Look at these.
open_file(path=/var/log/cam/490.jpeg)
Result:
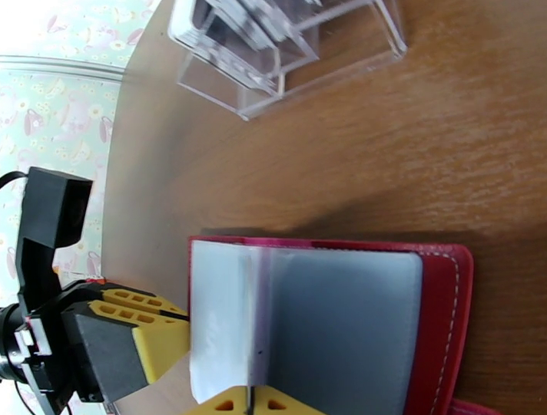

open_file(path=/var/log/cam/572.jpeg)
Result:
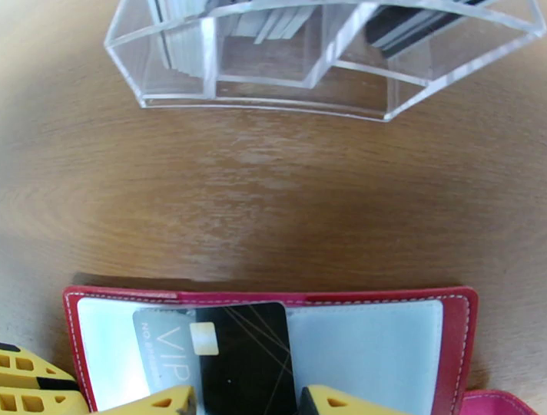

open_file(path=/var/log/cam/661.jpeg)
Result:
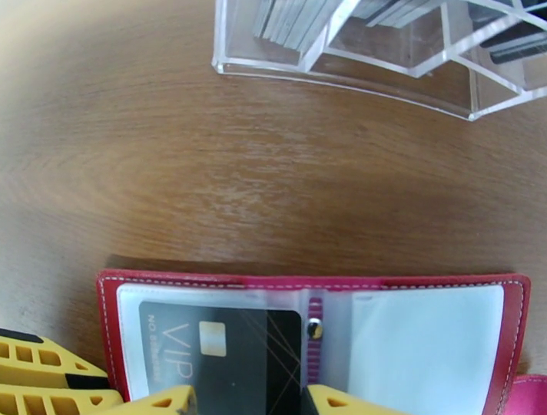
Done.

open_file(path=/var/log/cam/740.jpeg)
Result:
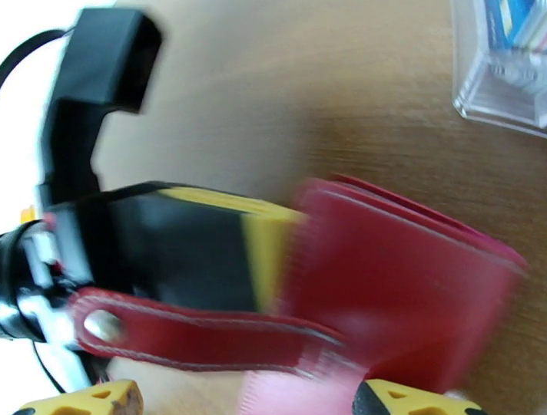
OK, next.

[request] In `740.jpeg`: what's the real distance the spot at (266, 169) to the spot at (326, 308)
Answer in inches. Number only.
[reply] 3.5
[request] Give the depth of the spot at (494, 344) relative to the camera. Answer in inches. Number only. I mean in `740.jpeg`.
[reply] 3.3
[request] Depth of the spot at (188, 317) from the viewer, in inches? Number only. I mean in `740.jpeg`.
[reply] 2.9
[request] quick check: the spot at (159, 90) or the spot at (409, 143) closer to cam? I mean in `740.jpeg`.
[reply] spot at (409, 143)
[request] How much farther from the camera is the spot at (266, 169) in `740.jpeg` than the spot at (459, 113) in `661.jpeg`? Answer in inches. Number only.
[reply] 2.8
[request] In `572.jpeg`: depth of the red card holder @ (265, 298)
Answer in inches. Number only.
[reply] 4.1
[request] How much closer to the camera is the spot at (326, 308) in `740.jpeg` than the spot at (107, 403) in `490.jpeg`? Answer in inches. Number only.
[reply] 1.9
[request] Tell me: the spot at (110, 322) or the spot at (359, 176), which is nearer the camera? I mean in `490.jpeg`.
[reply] spot at (359, 176)
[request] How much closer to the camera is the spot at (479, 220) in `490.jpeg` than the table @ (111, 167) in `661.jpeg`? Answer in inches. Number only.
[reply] 1.8
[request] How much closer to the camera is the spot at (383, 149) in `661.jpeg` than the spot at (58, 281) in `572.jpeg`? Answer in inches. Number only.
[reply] 0.9
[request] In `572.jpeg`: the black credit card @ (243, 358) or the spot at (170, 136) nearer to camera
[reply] black credit card @ (243, 358)
